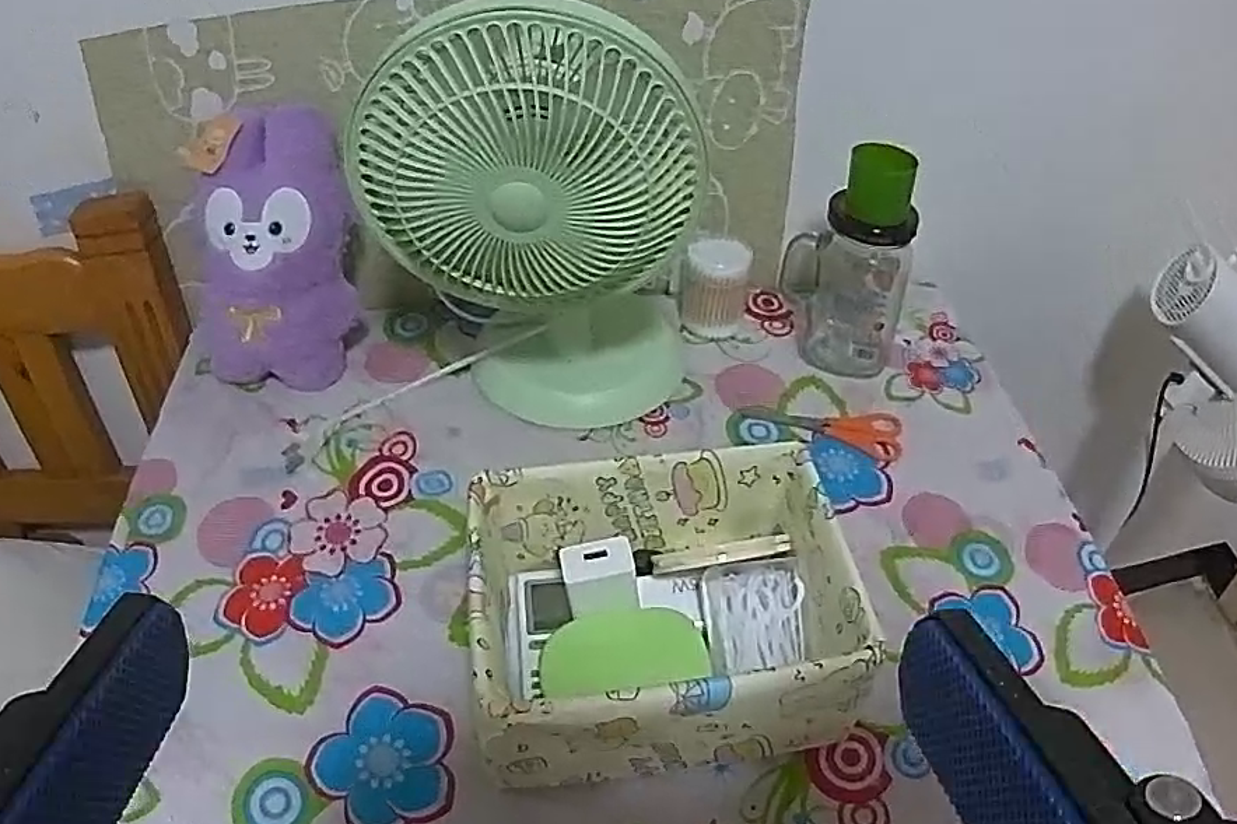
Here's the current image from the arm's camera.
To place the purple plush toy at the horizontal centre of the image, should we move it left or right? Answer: Right
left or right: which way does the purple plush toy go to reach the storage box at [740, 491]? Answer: Right
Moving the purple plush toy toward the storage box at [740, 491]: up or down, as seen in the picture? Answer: Down
